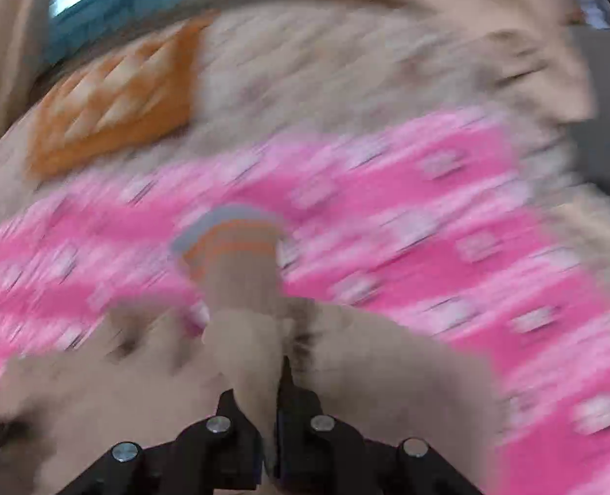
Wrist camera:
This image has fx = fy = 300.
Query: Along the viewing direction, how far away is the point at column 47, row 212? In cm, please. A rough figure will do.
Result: 43
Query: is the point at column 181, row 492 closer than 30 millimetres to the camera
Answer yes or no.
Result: no
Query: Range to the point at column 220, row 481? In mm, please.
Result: 58
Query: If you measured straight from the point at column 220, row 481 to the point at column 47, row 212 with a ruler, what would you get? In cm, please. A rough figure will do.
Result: 62
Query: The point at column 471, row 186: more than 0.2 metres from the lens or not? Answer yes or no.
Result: yes
